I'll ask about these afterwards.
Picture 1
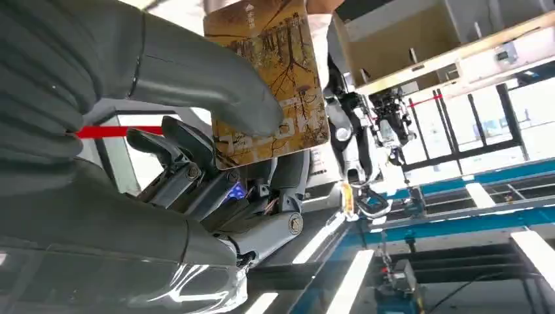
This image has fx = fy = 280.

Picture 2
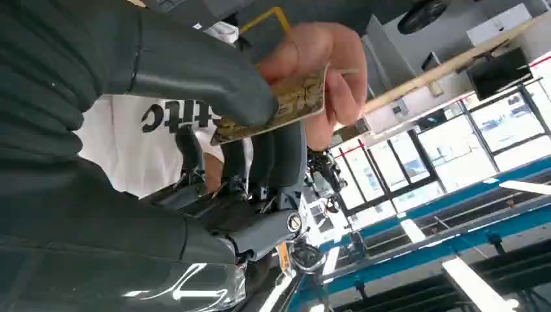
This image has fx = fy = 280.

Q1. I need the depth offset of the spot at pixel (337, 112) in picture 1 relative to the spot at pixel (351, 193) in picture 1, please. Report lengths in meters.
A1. -0.27 metres

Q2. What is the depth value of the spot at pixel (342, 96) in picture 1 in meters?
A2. 2.03 metres

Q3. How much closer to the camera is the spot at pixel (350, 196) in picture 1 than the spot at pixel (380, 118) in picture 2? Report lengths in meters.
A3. 0.74 metres

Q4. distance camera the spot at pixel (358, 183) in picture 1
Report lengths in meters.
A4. 1.82 metres

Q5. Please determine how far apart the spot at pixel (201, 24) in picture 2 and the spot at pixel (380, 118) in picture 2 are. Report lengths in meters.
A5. 2.53 metres

